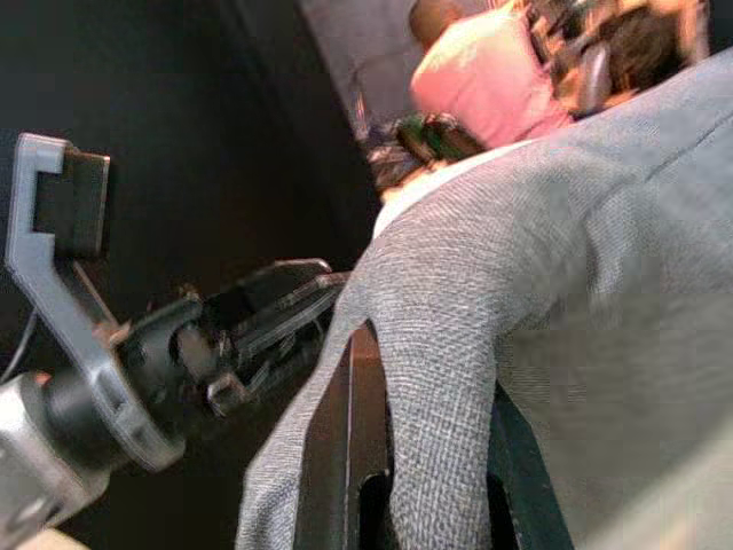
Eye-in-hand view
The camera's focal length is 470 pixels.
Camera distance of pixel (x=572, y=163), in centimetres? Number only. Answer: 11.3
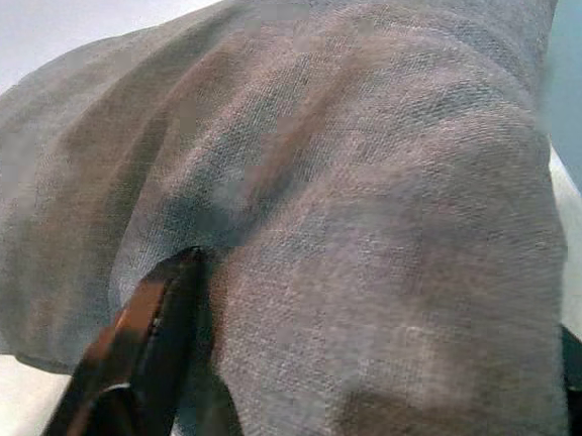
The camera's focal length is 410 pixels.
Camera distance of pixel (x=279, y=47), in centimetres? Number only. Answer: 12.1
